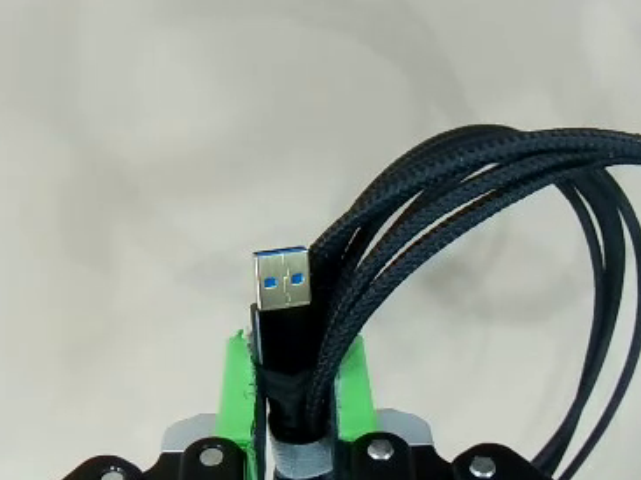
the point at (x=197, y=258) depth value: 264mm.
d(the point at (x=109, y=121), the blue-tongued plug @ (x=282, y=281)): 148mm.
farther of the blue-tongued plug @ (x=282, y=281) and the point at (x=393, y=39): The point at (x=393, y=39).
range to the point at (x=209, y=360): 279mm.
